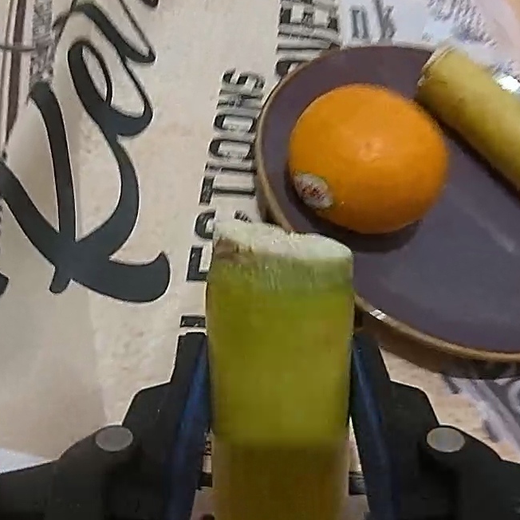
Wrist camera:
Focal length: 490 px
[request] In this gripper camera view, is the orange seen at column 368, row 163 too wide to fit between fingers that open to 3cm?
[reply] Yes
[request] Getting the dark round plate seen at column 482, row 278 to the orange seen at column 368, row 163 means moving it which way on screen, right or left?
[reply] Left
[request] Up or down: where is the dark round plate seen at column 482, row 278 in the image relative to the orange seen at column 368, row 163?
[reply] Down
